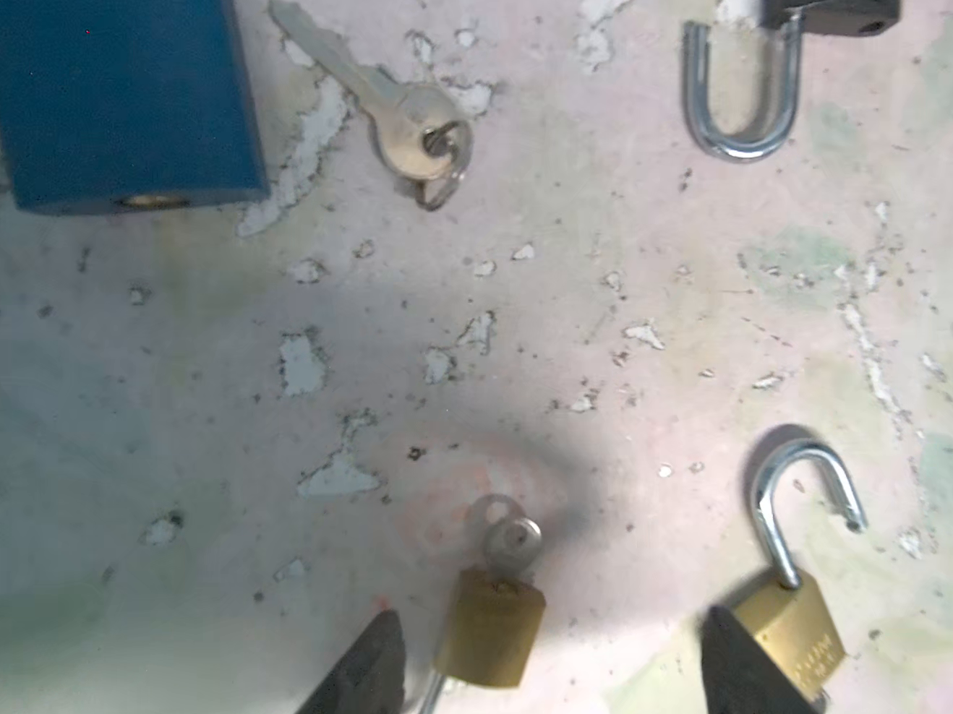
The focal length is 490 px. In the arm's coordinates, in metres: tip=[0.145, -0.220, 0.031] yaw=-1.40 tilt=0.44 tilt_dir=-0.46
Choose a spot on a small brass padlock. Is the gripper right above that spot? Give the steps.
Small brass padlock: pixel (493, 627)
Where the gripper would land: (516, 566)
Error right in the picture ≈ -0.007 m
Error up in the picture ≈ -0.009 m
Picture right, in the arm's axes = (cos(yaw), sin(yaw)) = (cos(-1.40), sin(-1.40)) = (0.170, -0.985)
Picture up, in the arm's axes = (-sin(yaw), cos(yaw)) = (0.985, 0.170)
Move = error right * picture right + error up * picture up = -0.007 * (0.170, -0.985) + (-0.009) * (0.985, 0.170) = (-0.010, 0.005) m
Target = tip + move = (0.145, -0.220) + (-0.010, 0.005) = (0.135, -0.215) m
Distance to move = sqrt((-0.010)^2 + 0.005^2) = 0.011 m
Lined up (within 0.02 m)? 0.011 < 0.02, so yes
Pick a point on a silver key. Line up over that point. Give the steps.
Silver key: pixel (511, 543)
Where the gripper would land: (516, 566)
Error right in the picture ≈ -0.001 m
Error up in the picture ≈ 0.004 m
Picture right, in the arm's axes = (cos(yaw), sin(yaw)) = (cos(-1.40), sin(-1.40)) = (0.170, -0.985)
Picture up, in the arm's axes = (-sin(yaw), cos(yaw)) = (0.985, 0.170)
Move = error right * picture right + error up * picture up = -0.001 * (0.170, -0.985) + 0.004 * (0.985, 0.170) = (0.004, 0.002) m
Target = tip + move = (0.145, -0.220) + (0.004, 0.002) = (0.149, -0.218) m
Distance to move = sqrt(0.004^2 + 0.002^2) = 0.004 m
Lined up before moving (within 0.02 m)? 0.004 < 0.02, so yes
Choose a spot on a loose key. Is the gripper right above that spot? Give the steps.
Loose key: pixel (399, 110)
Where the gripper would land: (516, 566)
Error right in the picture ≈ -0.023 m
Error up in the picture ≈ 0.095 m
Picture right, in the arm's axes = (cos(yaw), sin(yaw)) = (cos(-1.40), sin(-1.40)) = (0.170, -0.985)
Picture up, in the arm's axes = (-sin(yaw), cos(yaw)) = (0.985, 0.170)
Move = error right * picture right + error up * picture up = -0.023 * (0.170, -0.985) + 0.095 * (0.985, 0.170) = (0.090, 0.039) m
Target = tip + move = (0.145, -0.220) + (0.090, 0.039) = (0.235, -0.181) m
Distance to move = sqrt(0.090^2 + 0.039^2) = 0.098 m
Lined up (within 0.02 m)? 0.098 >= 0.02, so no
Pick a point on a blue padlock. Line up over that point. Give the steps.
Blue padlock: pixel (113, 80)
Where the gripper would land: (516, 566)
Error right in the picture ≈ -0.067 m
Error up in the picture ≈ 0.093 m
Picture right, in the arm's axes = (cos(yaw), sin(yaw)) = (cos(-1.40), sin(-1.40)) = (0.170, -0.985)
Picture up, in the arm's axes = (-sin(yaw), cos(yaw)) = (0.985, 0.170)
Move = error right * picture right + error up * picture up = -0.067 * (0.170, -0.985) + 0.093 * (0.985, 0.170) = (0.080, 0.082) m
Target = tip + move = (0.145, -0.220) + (0.080, 0.082) = (0.225, -0.138) m
Distance to move = sqrt(0.080^2 + 0.082^2) = 0.115 m
Lined up before moving (within 0.02 m)? 0.115 >= 0.02, so no
